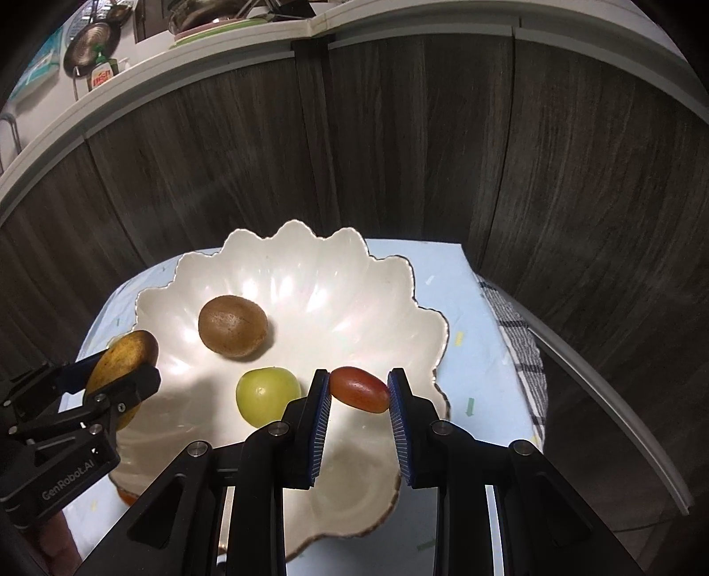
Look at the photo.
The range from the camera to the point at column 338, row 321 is 0.247 metres.
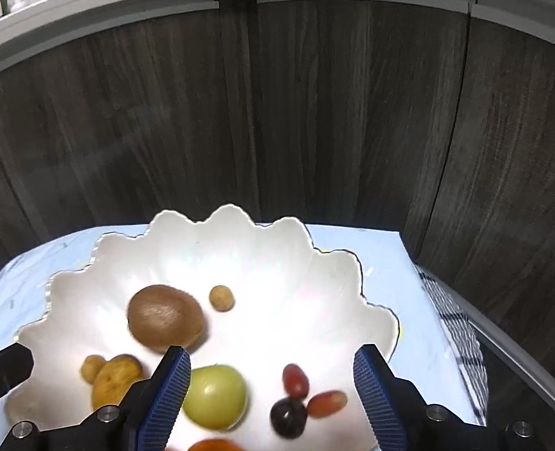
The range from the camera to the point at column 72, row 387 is 0.193 metres.
